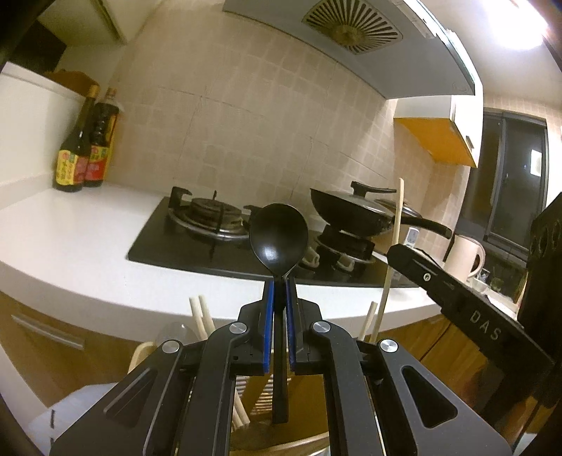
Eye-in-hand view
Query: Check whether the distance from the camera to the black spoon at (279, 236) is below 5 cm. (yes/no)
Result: No
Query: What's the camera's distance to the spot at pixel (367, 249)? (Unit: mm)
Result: I'd say 629 mm.
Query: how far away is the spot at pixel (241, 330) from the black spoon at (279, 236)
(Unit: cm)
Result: The distance is about 6.5 cm.
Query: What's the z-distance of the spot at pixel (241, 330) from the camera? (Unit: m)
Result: About 0.078 m from the camera.
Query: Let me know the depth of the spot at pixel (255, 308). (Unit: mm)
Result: The camera is 97 mm from the spot at pixel (255, 308).
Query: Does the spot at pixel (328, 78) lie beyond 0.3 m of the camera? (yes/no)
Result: Yes
